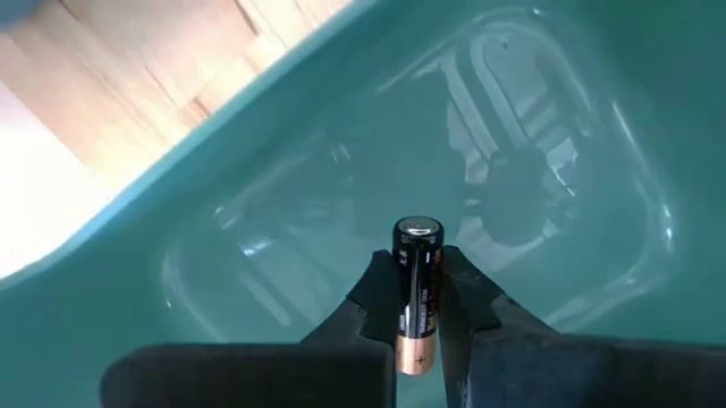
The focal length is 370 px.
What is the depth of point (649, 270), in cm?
12.6
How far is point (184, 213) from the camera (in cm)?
13.1
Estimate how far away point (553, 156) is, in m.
0.12
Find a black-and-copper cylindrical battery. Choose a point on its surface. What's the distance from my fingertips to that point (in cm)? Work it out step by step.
Where the fingertips would meet: pixel (403, 271), depth ≈ 10.9 cm
Black-and-copper cylindrical battery: pixel (416, 230), depth ≈ 9.4 cm
Forward = object depth - fingertip depth = 9.4 - 10.9 = -1.5 cm
Right of the fingertips ≈ 0.2 cm
Down from the fingertips ≈ -1.3 cm
Total distance = √(forward² + right² + down²) = √((-1.5)² + 0.2² + (-1.3)²) = 2.0 cm
